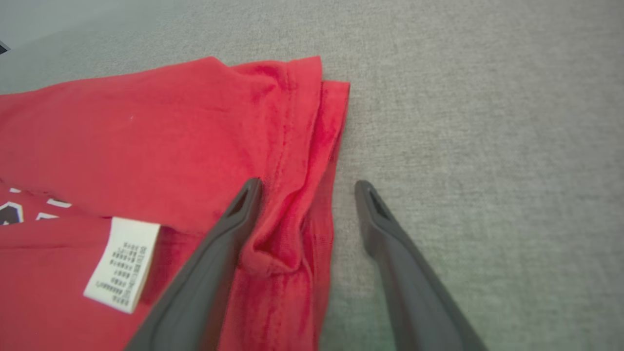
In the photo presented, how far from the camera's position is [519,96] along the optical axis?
105 millimetres

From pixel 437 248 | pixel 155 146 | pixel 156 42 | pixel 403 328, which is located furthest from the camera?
pixel 156 42

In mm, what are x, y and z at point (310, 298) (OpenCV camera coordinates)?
(0, 45, 84)

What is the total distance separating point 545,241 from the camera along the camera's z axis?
0.257 feet

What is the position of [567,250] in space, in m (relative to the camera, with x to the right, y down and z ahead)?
(0.088, 0.027, 0.076)

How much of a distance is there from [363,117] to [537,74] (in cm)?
8.6

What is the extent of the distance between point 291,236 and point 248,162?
0.134 ft

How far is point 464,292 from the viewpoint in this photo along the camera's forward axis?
3.06 inches

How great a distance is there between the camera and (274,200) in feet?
0.319

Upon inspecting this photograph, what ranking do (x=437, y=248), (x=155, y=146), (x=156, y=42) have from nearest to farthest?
(x=437, y=248)
(x=155, y=146)
(x=156, y=42)

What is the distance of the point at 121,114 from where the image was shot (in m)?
0.141

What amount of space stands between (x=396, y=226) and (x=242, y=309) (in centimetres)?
6.4

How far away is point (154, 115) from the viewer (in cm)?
13.4

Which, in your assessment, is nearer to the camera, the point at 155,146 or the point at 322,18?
the point at 155,146

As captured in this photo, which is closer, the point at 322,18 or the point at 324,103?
the point at 324,103

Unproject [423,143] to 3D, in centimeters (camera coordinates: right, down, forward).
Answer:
(5.0, -1.3, 10.3)

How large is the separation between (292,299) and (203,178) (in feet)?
0.221

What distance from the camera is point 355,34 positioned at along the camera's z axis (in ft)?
0.484

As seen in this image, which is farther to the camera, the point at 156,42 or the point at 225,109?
the point at 156,42

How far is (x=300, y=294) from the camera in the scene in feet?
0.280

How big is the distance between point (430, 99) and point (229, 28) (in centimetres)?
15.8

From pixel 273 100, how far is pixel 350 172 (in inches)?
2.12

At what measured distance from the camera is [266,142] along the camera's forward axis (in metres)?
0.111
